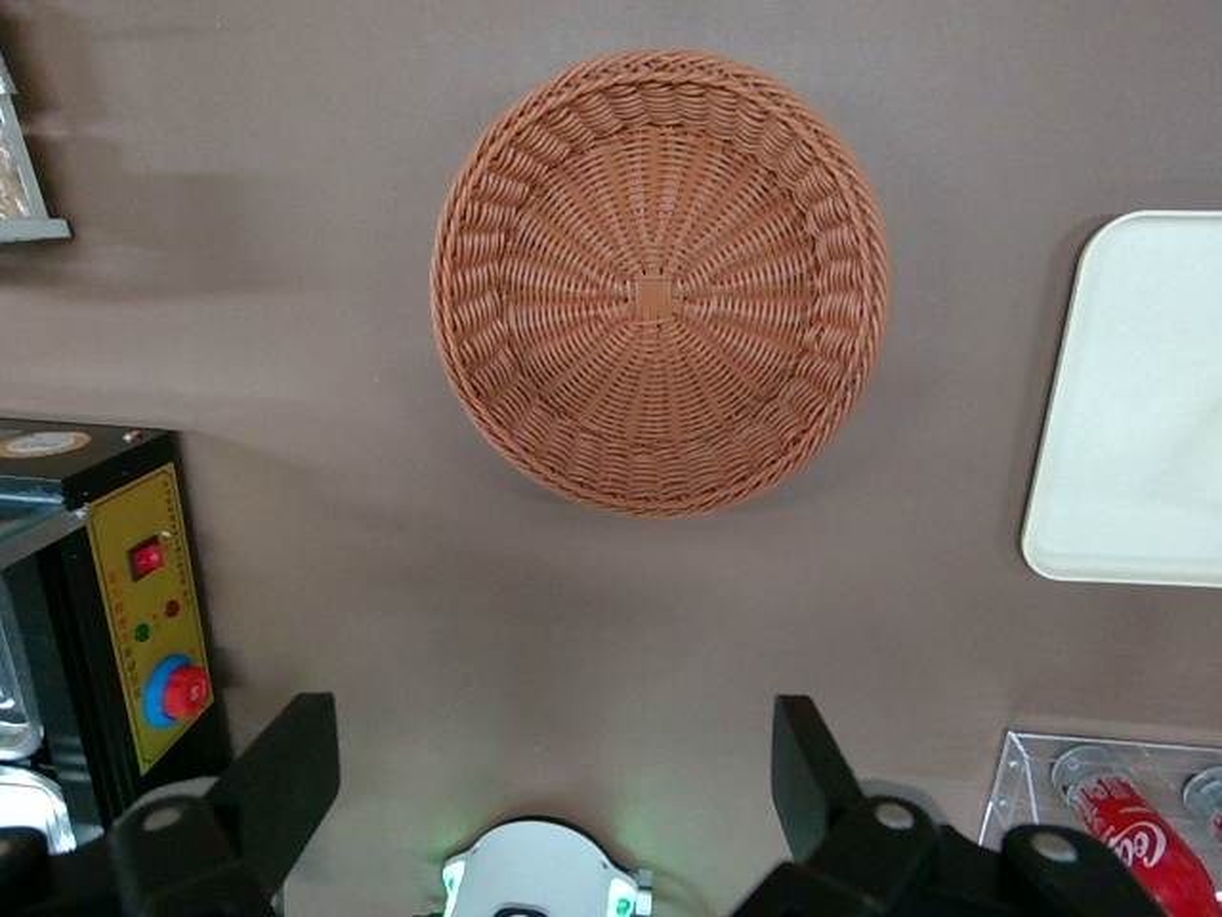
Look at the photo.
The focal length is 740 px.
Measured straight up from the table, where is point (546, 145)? 3.3 cm
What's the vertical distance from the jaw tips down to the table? 40.2 cm
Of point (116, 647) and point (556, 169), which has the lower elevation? Point (556, 169)
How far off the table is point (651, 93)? 4.6 cm
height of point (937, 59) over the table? 0.0 cm
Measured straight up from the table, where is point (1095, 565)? 0.0 cm
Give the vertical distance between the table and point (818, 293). 2.0 cm
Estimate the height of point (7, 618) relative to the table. 12.6 cm
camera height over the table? 53.6 cm
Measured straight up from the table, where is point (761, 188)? 1.7 cm
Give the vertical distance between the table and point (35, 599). 13.5 cm
